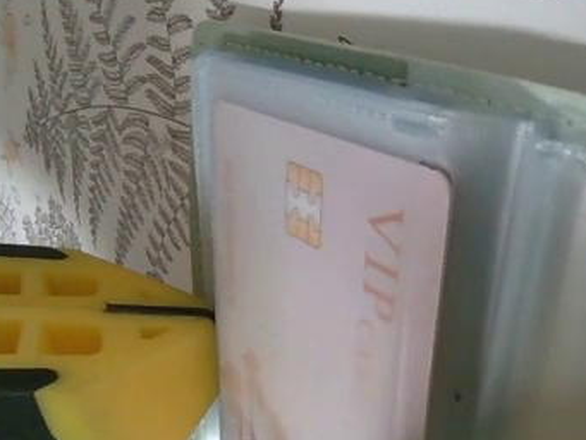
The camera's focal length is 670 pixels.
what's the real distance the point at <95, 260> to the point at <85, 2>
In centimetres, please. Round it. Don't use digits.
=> Eight centimetres.
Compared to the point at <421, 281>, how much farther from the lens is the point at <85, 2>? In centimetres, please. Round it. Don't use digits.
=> Eleven centimetres.
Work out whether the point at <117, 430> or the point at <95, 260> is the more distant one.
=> The point at <95, 260>.
